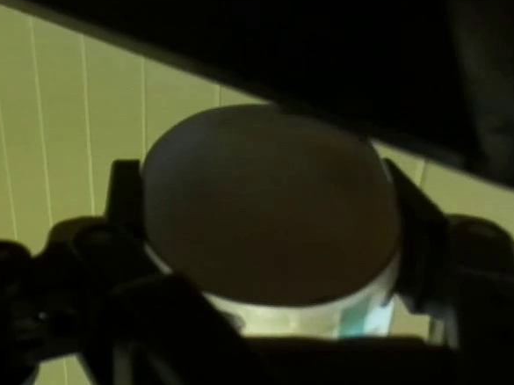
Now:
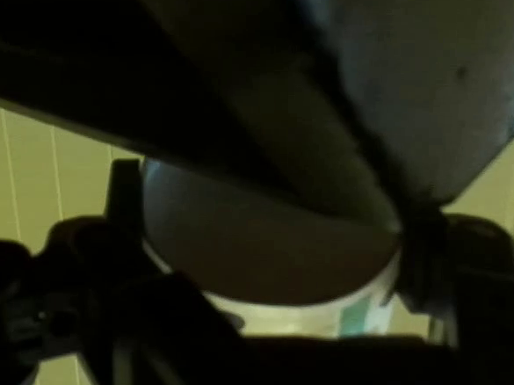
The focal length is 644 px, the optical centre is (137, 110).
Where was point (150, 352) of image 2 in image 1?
on the gripper
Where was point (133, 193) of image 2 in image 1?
on the gripper
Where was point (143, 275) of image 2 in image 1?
on the gripper
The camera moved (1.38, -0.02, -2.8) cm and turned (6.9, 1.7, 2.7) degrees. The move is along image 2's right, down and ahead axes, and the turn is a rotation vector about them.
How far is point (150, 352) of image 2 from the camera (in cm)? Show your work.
In image 1: it moves with the camera, so can't triangulate
Depth ≈ 8.8 cm
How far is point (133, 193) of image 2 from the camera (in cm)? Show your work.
In image 1: it moves with the camera, so can't triangulate
Depth ≈ 14.2 cm
